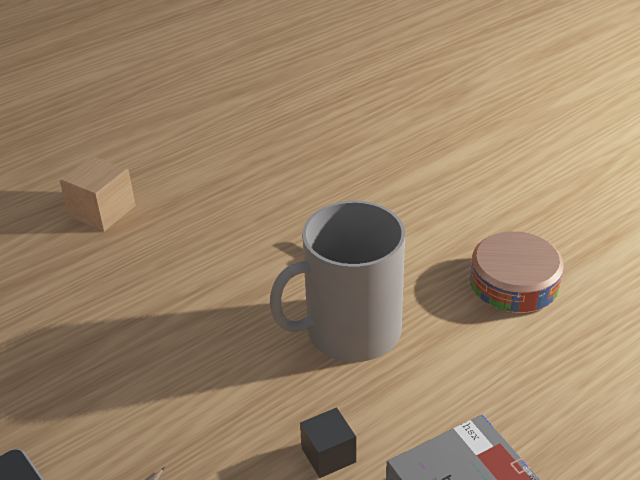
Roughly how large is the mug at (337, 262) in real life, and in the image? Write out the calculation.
Real size: about 13.9 cm
Edges: (334, 358), (340, 202)
Size in pixels = sqrt((340 - 334)^2 + (358 - 202)^2) = 156 px
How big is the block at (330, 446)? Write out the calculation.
Real size: about 4.5 cm
Edges: (317, 416), (340, 468)
Size in pixels = sqrt((340 - 317)^2 + (468 - 416)^2) = 57 px
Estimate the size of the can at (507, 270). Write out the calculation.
Real size: about 8.3 cm
Edges: (471, 264), (561, 279)
Size in pixels = sqrt((561 - 471)^2 + (279 - 264)^2) = 91 px
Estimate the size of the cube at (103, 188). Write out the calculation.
Real size: about 8.3 cm
Edges: (68, 215), (128, 170)
Size in pixels = sqrt((128 - 68)^2 + (215 - 170)^2) = 75 px
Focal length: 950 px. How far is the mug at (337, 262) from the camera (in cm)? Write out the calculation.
Distance = focal length * real size / size in pixels = 950 * 13.9 / 156 = 84.6 cm
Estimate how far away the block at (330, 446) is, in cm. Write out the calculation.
Distance = focal length * real size / size in pixels = 950 * 4.5 / 57 = 75.0 cm
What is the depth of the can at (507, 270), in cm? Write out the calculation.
Distance = focal length * real size / size in pixels = 950 * 8.3 / 91 = 86.6 cm
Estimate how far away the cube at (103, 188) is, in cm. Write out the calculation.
Distance = focal length * real size / size in pixels = 950 * 8.3 / 75 = 105.1 cm
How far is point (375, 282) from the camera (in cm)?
78.3
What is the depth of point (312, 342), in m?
0.859
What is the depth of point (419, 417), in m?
0.791
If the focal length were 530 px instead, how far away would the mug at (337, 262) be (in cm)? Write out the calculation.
Distance = focal length * real size / size in pixels = 530 * 13.9 / 156 = 47.2 cm
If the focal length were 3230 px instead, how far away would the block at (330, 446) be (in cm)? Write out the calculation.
Distance = focal length * real size / size in pixels = 3230 * 4.5 / 57 = 255.0 cm
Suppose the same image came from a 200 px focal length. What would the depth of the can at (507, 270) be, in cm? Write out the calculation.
Distance = focal length * real size / size in pixels = 200 * 8.3 / 91 = 18.2 cm
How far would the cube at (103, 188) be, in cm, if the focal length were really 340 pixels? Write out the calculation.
Distance = focal length * real size / size in pixels = 340 * 8.3 / 75 = 37.6 cm
